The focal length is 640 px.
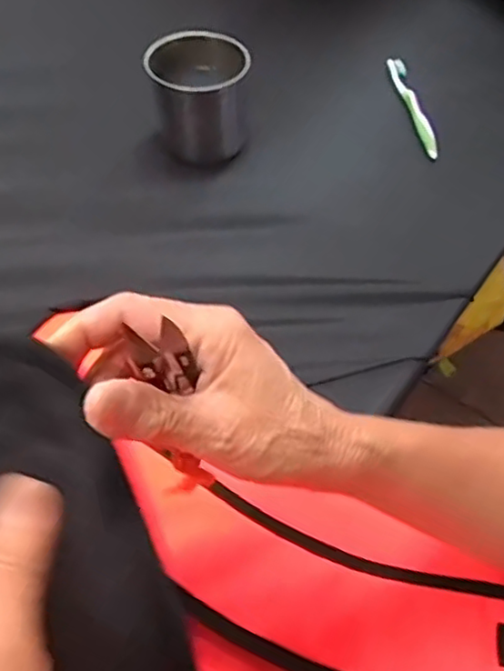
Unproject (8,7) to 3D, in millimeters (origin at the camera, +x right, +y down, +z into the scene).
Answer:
(-292, -396, 798)

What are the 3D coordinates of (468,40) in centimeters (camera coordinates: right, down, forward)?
(39.5, -53.8, 114.7)

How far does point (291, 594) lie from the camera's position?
397mm

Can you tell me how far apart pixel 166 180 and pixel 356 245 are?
284 millimetres

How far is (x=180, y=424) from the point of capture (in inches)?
10.02

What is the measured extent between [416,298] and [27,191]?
1.310ft

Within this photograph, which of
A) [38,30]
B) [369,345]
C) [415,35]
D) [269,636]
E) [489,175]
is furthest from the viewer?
[415,35]

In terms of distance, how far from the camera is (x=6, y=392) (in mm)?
256

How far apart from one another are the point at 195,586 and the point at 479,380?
1.150 metres

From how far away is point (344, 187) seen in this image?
2.583 ft

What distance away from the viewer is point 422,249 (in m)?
0.836

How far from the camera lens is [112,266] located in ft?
1.940

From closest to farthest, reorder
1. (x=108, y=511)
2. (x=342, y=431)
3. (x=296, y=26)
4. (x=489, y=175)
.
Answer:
(x=108, y=511), (x=342, y=431), (x=489, y=175), (x=296, y=26)

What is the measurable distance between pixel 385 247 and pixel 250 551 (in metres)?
0.530

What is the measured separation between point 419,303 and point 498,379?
934 mm

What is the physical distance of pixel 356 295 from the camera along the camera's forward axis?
577 millimetres

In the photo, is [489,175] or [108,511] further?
[489,175]

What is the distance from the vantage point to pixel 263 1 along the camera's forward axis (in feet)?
4.259

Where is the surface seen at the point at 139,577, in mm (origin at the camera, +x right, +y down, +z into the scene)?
(-43, 93, 250)

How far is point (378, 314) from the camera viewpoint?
1.866 feet

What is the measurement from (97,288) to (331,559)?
1.004 ft

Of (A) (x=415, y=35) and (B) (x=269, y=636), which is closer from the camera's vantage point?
(B) (x=269, y=636)

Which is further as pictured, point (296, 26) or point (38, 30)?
point (296, 26)
